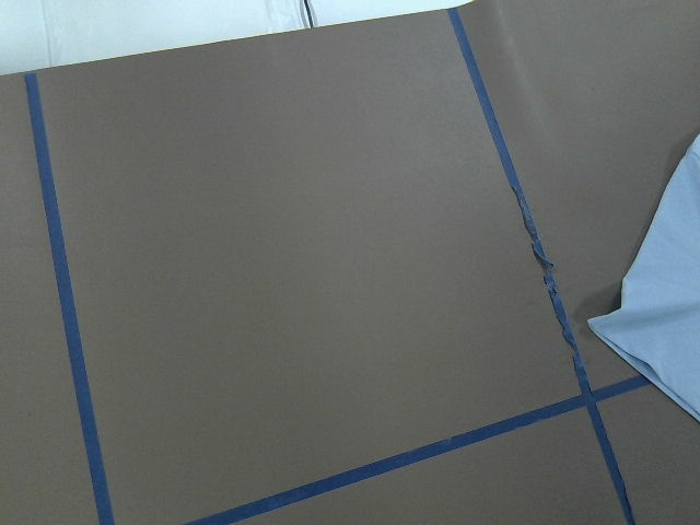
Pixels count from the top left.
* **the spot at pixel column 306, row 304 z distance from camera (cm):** 42.9
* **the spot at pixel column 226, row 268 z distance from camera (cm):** 42.6
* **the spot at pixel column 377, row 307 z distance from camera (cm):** 43.7
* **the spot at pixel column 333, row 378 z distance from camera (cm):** 41.9
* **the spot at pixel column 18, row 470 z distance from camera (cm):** 37.2
